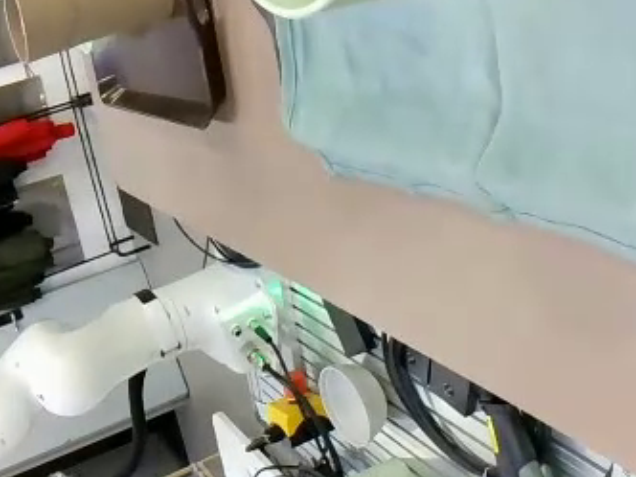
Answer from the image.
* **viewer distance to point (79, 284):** 430.4 centimeters
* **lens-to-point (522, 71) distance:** 33.2 centimeters
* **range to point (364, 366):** 89.7 centimeters
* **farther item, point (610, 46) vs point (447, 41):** Point (447, 41)
